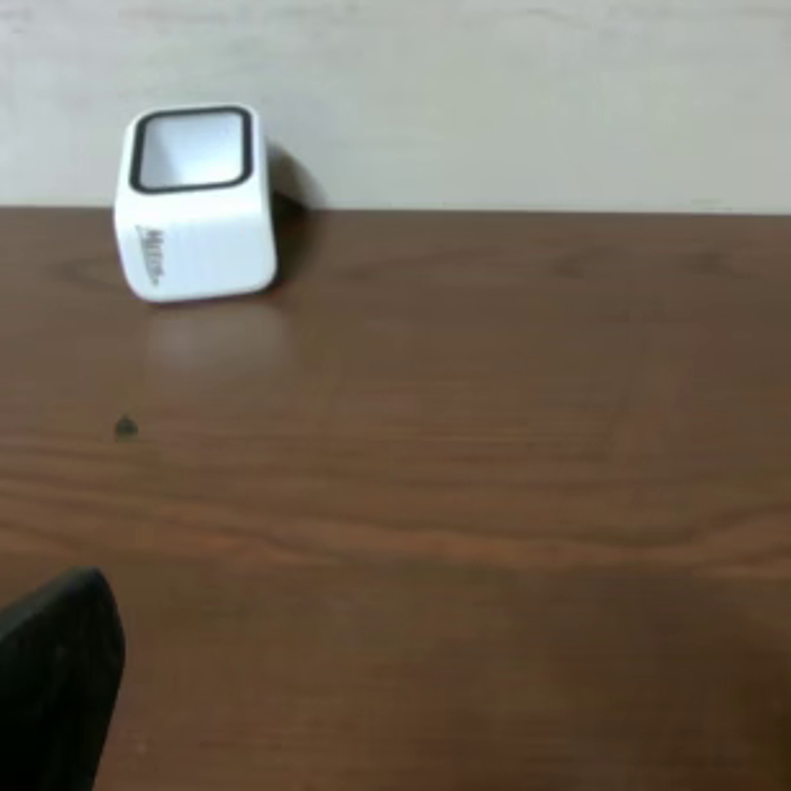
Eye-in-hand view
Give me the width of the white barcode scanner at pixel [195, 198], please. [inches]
about 3.4 in
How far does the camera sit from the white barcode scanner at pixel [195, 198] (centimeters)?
about 47.0 cm
